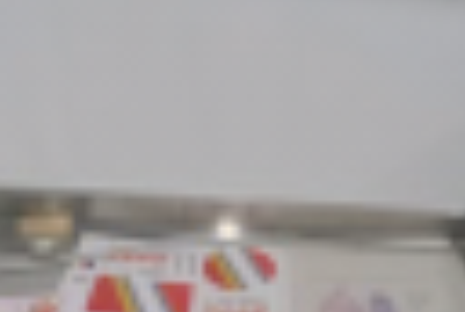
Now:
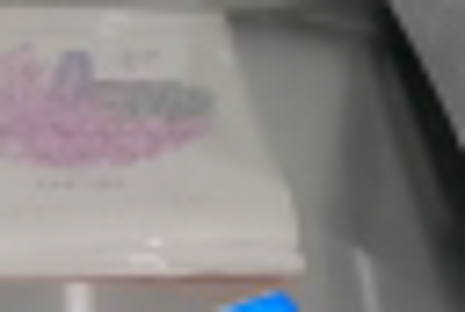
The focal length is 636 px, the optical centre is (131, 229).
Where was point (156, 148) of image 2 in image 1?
out of view
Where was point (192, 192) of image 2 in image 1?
out of view
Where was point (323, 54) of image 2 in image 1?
out of view
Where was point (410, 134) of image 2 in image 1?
out of view
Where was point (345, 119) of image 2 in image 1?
out of view
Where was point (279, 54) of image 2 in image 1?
out of view
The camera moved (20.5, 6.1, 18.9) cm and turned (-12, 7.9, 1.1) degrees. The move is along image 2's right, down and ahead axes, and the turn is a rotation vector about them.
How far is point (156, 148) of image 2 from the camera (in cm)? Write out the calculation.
In image 1: out of view, so can't triangulate
Depth ≈ 36.9 cm
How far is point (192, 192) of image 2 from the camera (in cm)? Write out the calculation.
In image 1: out of view, so can't triangulate
Depth ≈ 34.0 cm
